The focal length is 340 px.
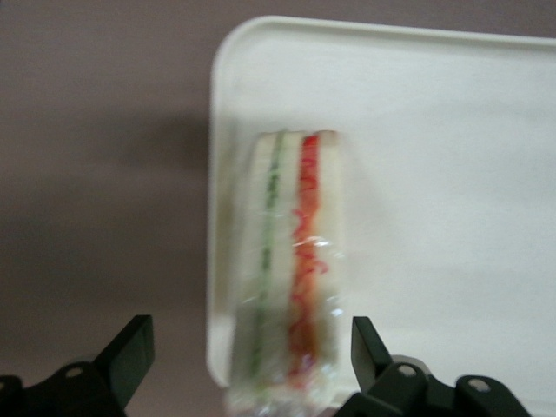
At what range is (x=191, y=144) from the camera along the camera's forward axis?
0.218m

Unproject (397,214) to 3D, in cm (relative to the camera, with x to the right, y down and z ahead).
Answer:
(7.8, 0.1, 22.4)

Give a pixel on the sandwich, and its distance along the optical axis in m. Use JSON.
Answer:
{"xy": [290, 261], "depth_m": 0.160}

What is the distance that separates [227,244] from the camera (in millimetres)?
236

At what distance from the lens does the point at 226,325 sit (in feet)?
0.838

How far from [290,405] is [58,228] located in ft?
0.670

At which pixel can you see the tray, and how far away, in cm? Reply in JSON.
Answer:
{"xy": [433, 174], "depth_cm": 21.4}

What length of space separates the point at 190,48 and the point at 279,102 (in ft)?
0.202

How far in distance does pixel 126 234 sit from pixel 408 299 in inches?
8.18

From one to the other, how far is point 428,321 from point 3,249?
32.1 centimetres

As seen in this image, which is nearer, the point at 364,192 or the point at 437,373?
the point at 364,192

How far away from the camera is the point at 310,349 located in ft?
0.496

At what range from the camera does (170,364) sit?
0.899 ft

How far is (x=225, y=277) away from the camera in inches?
9.60

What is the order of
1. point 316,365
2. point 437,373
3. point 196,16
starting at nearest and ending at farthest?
point 316,365, point 196,16, point 437,373

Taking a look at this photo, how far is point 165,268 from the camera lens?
0.247m

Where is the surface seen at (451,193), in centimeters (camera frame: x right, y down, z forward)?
(11.1, -1.3, 21.7)

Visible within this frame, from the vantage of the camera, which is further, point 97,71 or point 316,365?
point 97,71

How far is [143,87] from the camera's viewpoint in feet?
0.686
